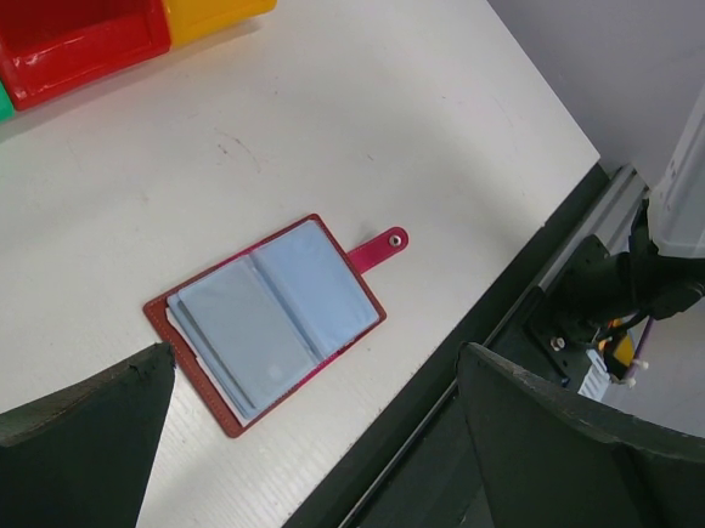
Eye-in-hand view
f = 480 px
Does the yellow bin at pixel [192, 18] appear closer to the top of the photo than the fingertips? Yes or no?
yes
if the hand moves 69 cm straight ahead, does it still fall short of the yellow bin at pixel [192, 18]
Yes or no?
no
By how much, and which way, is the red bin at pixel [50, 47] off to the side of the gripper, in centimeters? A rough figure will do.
left by 16
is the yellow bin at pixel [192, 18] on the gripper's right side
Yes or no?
no
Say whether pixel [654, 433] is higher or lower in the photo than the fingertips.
lower
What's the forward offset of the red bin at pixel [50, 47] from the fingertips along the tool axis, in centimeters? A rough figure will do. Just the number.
21
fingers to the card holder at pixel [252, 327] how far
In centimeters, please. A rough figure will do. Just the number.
18
